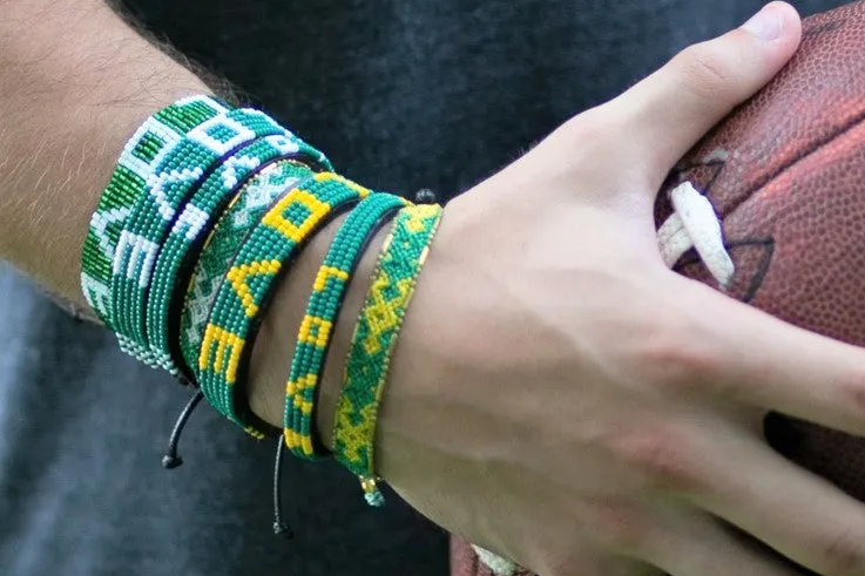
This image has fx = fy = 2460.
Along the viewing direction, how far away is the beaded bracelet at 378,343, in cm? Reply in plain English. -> Relative to the camera, the beaded bracelet at 378,343 sits at a depth of 61.1 centimetres.
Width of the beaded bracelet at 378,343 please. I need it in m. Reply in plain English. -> The width of the beaded bracelet at 378,343 is 0.010 metres.
